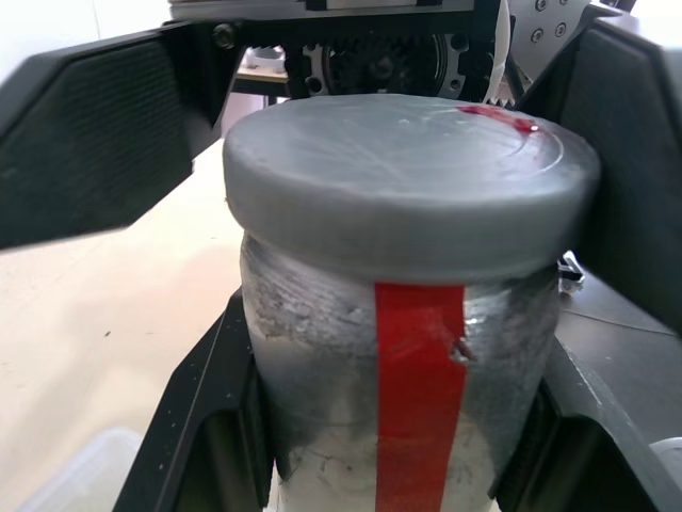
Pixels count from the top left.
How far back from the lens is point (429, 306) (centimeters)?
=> 5.4 cm
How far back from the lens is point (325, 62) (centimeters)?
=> 10.7 cm
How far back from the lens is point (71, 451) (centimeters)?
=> 27.1 cm
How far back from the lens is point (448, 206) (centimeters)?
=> 5.3 cm
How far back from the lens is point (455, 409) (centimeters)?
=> 5.6 cm
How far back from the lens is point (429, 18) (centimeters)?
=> 9.6 cm
